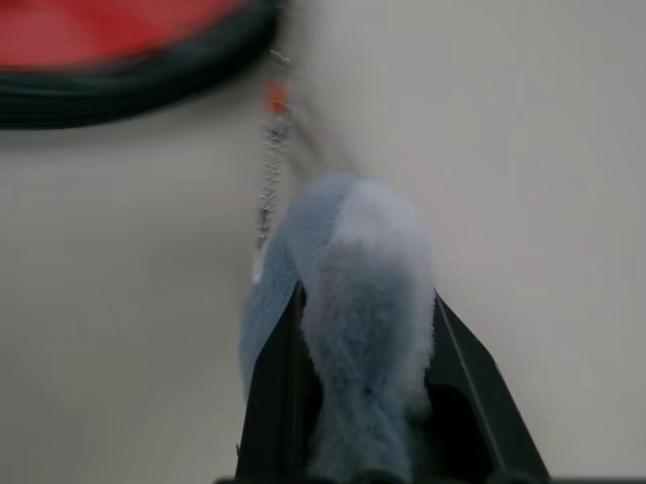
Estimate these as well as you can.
The camera sees the surface at (352, 228) at a depth of 7.3 centimeters.
The distance between the lens and the blue fluffy pom-pom at (348, 273) is 6.6 centimeters.
The z-distance from the camera to the surface at (340, 319) is 6.4 centimeters.
The distance separating the surface at (352, 228) and the blue fluffy pom-pom at (348, 273) is roughly 1.0 centimeters.
From the look of it, the surface at (357, 408) is 5.9 centimeters from the camera.
